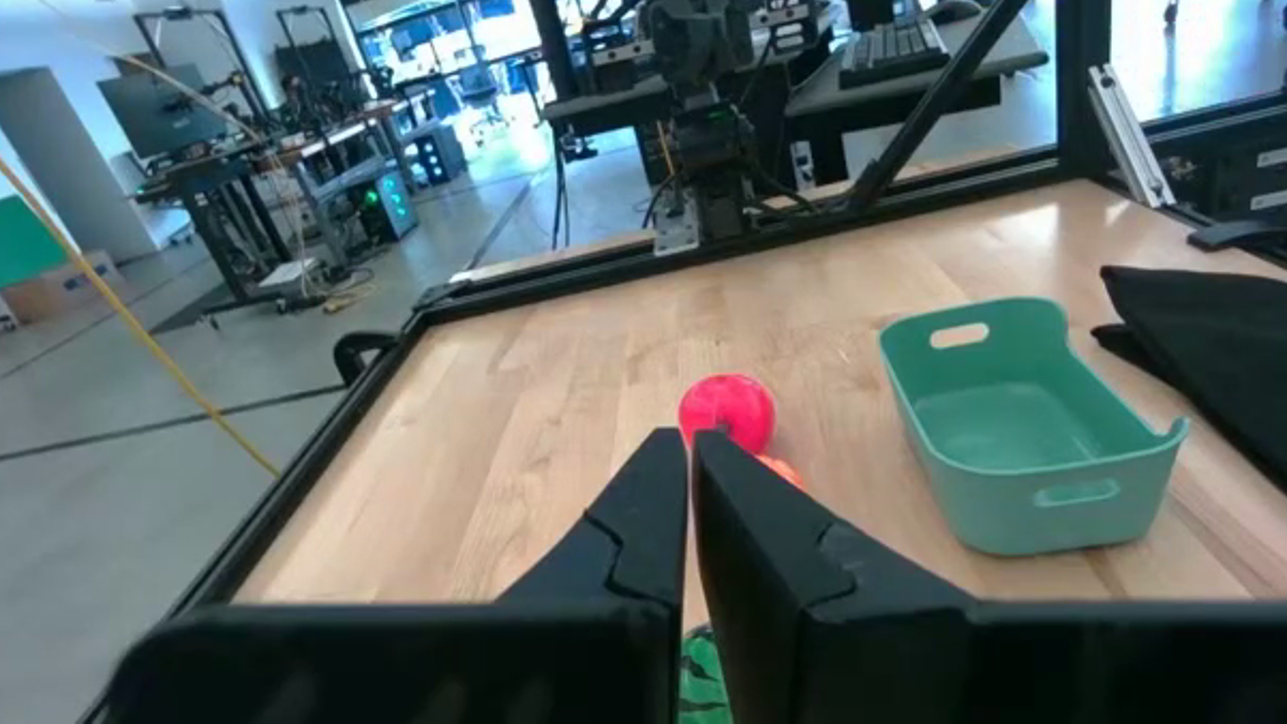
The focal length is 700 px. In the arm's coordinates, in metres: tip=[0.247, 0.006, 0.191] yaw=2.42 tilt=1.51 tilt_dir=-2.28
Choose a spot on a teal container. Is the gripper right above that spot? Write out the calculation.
Teal container: at (1063, 478)
Going straight down, the gripper lands: below the picture
Gap right in the picture ≈ 0.140 m
Gap up in the picture ≈ 0.151 m
Picture right, in the arm's axes = (cos(yaw), sin(yaw)) = (cos(2.42), sin(2.42)) = (-0.751, 0.661)
Picture up, in the arm's axes = (-sin(yaw), cos(yaw)) = (-0.661, -0.751)
Move = gap right * picture right + gap up * picture up = 0.140 * (-0.751, 0.661) + 0.151 * (-0.661, -0.751) = (-0.205, -0.021) m
Target = tip + move = (0.247, 0.006) + (-0.205, -0.021) = (0.042, -0.015) m
Length of the move = sqrt((-0.205)^2 + (-0.021)^2) = 0.206 m
Lined up (within 0.02 m)? 0.206 >= 0.02, so no
